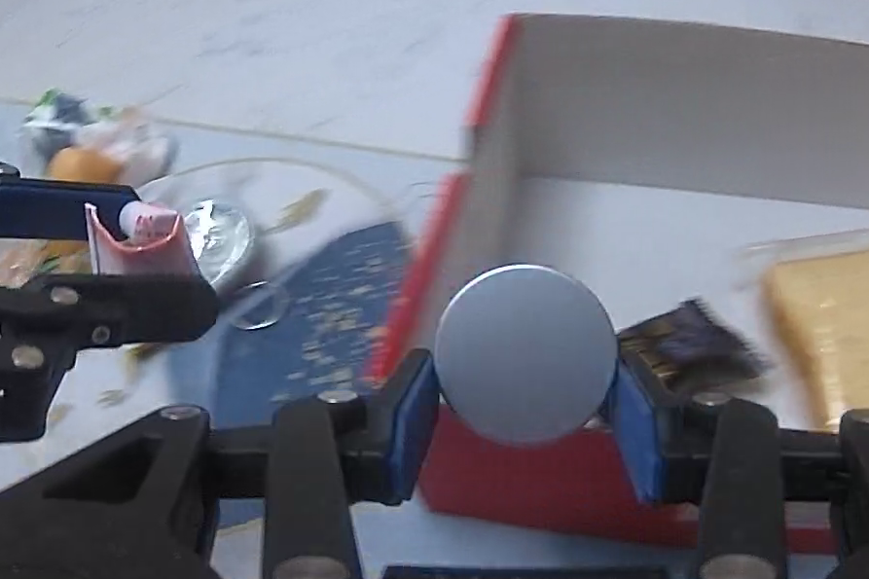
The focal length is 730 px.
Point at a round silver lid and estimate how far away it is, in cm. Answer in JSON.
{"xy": [524, 343], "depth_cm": 13.3}
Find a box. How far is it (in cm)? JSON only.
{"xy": [632, 154], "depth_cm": 38.5}
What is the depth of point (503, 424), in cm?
13.2
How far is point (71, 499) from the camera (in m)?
0.066
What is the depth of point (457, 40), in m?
0.517
